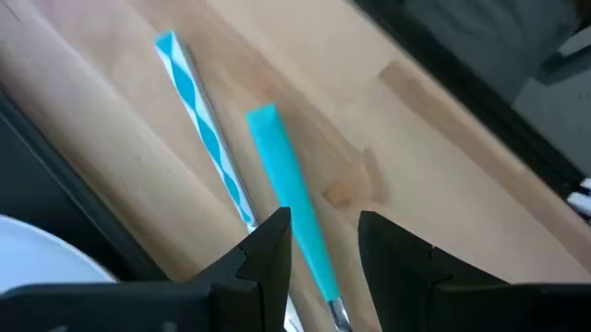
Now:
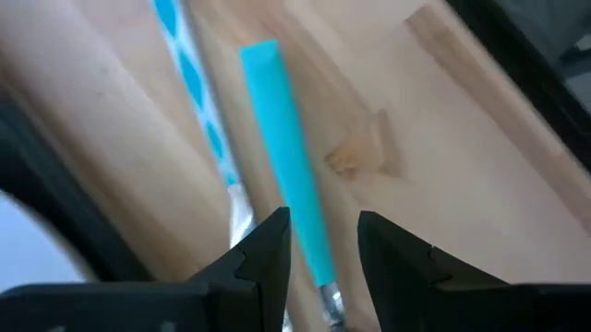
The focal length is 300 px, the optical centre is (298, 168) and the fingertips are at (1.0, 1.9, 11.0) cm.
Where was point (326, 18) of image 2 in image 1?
[314, 80]
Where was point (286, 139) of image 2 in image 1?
[290, 182]
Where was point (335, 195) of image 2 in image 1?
[334, 222]
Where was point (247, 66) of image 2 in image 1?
[254, 127]
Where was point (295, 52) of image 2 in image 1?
[290, 109]
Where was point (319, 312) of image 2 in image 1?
[332, 326]
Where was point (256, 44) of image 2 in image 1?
[259, 109]
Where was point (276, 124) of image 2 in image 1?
[280, 171]
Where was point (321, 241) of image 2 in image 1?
[326, 263]
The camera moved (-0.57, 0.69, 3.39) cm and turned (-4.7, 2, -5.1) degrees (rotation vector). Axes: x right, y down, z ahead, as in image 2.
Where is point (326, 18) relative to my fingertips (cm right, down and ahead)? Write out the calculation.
Match in image 1: (314, 80)
Lens distortion: small
Without the rotation = (314, 80) rotated by (4.7, -2, 5.1) degrees = (313, 54)
Parallax in y = 54 - 18 = 36 px
Pixels from centre = 54 - 168 = -114 px
Depth = (focal length × move down - pixels from centre × move ahead) / parallax = (300 × 0.69 - (-114) × 3.39) / 36 = (207 - (-386.46)) / 36 = 593.46 / 36 = 16.5 cm
Right of the camera = (x - centre x) × depth / focal length = (326 - 298) × 16.5 / 300 = 1.5 cm
Down from the camera = (y - centre y) × depth / focal length = (18 - 168) × 16.5 / 300 = -8.2 cm
From the fingertips = (right, down, depth) - fingertips = (1.5, -8.2, 16.5) - (1.0, 1.9, 11.0) = (0.5, -10.1, 5.5) cm
Between the fingers? no
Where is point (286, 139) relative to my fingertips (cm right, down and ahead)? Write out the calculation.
Match in image 1: (290, 182)
Lens distortion: small
Without the rotation = (290, 182) rotated by (4.7, -2, 5.1) degrees = (279, 156)
Parallax in y = 156 - 139 = 17 px
Pixels from centre = 156 - 168 = -12 px
Depth = (focal length × move down - pixels from centre × move ahead) / parallax = (300 × 0.69 - (-12) × 3.39) / 17 = (207 - (-40.68)) / 17 = 247.68 / 17 = 14.6 cm
Right of the camera = (x - centre x) × depth / focal length = (286 - 298) × 14.6 / 300 = -0.6 cm
Down from the camera = (y - centre y) × depth / focal length = (139 - 168) × 14.6 / 300 = -1.4 cm
From the fingertips = (right, down, depth) - fingertips = (-0.6, -1.4, 14.6) - (1.0, 1.9, 11.0) = (-1.6, -3.3, 3.6) cm
Between the fingers? no
